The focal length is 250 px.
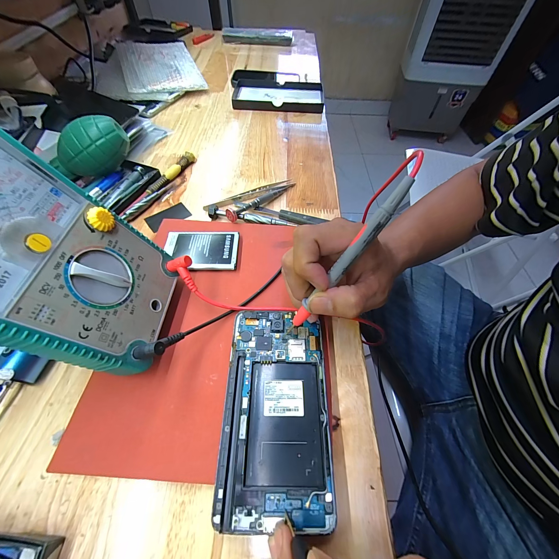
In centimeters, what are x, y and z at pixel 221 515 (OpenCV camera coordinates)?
(-3.6, 14.7, 15.7)

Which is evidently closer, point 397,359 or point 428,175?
point 397,359

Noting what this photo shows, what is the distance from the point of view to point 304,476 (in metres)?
0.170

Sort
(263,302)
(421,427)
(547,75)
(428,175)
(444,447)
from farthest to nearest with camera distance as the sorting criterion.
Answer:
(547,75)
(428,175)
(421,427)
(444,447)
(263,302)

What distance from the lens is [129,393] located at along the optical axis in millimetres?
197

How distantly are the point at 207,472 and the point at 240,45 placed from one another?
39.31 inches

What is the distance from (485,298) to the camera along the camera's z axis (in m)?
1.047

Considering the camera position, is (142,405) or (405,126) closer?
(142,405)

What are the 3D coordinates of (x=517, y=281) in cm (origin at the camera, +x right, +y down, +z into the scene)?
(86.1, 0.8, 91.5)

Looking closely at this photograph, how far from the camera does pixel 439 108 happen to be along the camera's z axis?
173.3cm

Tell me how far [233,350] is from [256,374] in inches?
1.11

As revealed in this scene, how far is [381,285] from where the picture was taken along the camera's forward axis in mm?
192

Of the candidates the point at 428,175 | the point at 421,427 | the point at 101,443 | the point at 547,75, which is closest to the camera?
the point at 101,443

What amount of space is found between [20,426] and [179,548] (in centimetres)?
15.0

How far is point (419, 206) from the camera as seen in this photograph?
12.32 inches

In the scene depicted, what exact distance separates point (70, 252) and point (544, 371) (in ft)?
1.322

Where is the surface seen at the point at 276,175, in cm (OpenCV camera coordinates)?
(-0.5, -15.5, 37.6)

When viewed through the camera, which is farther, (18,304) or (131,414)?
(131,414)

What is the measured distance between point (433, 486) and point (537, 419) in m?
0.154

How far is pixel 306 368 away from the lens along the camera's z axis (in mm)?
209

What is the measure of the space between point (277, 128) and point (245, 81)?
0.189 metres

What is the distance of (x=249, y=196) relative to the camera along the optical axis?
34.0 centimetres

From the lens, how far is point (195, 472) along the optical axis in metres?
0.172
